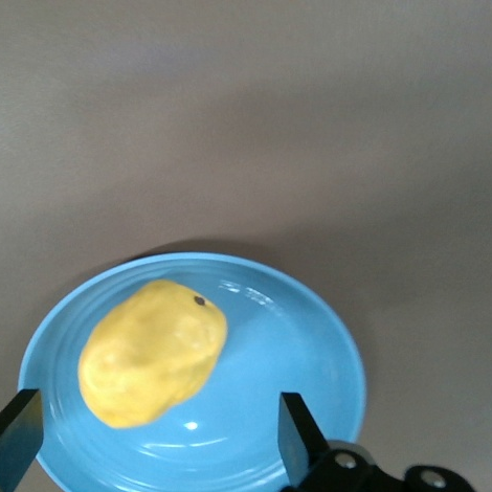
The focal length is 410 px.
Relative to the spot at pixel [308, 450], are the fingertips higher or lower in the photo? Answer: higher
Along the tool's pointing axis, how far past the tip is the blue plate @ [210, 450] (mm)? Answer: 88
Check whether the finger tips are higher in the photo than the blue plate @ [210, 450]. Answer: yes
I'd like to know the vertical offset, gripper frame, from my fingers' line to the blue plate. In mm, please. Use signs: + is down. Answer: +79
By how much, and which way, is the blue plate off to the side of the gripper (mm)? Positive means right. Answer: +25
